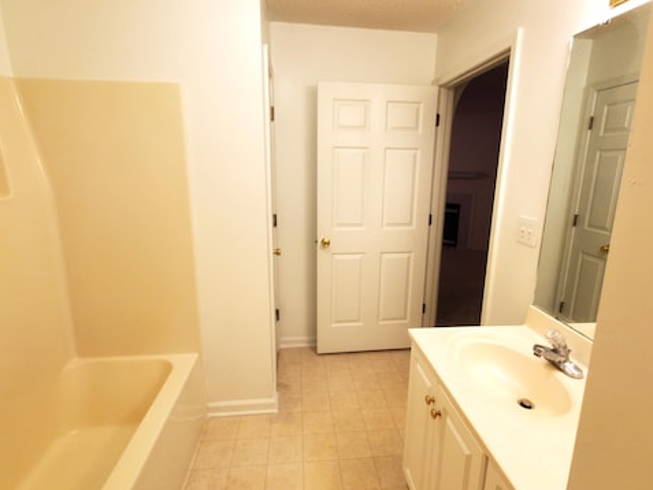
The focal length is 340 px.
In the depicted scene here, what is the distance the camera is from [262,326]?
1.90m

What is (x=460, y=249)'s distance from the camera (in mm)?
5277

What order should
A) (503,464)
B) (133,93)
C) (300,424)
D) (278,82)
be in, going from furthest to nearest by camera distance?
(278,82) > (300,424) > (133,93) > (503,464)

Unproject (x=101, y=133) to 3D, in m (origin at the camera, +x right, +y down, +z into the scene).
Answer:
(-1.05, -0.52, 1.61)

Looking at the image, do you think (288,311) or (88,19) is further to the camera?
(288,311)

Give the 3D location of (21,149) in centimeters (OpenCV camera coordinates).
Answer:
(-134, -42, 152)

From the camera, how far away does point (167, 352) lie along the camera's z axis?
183 centimetres

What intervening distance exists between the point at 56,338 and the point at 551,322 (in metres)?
2.21

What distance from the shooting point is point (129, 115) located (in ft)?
5.26

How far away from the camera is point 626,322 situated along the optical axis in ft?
1.31

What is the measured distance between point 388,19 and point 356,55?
286mm

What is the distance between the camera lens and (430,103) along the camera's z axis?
2306 millimetres

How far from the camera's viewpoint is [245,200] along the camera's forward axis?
5.75ft

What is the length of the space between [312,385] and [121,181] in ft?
5.39

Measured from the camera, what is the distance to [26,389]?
57.5 inches

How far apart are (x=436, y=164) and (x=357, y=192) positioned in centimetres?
60

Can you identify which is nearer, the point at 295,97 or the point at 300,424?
the point at 300,424

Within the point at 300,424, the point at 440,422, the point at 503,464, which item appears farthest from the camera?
the point at 300,424

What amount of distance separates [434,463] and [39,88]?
224 cm

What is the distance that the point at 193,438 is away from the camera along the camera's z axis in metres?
1.71

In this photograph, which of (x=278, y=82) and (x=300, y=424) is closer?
(x=300, y=424)

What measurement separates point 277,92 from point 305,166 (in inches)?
20.6

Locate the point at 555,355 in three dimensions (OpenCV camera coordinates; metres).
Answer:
(0.77, 0.37, 1.12)
